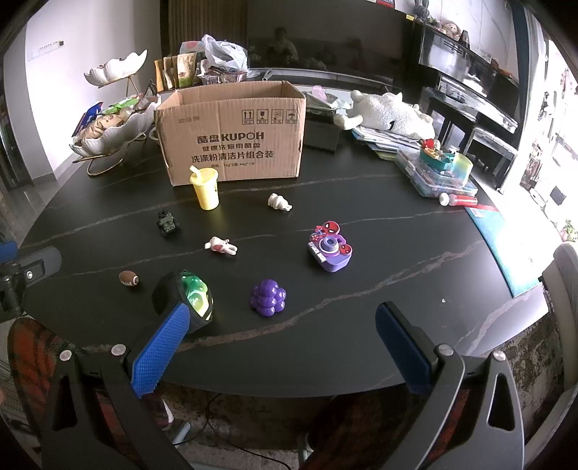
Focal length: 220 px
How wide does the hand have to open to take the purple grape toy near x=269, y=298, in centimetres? 3.9 centimetres
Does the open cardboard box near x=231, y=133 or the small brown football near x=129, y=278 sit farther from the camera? The open cardboard box
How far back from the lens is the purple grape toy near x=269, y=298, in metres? 0.217 metres
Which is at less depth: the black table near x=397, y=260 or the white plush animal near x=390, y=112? The black table
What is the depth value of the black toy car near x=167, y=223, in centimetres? 28.0 centimetres
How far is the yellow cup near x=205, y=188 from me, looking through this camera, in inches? 11.5 inches
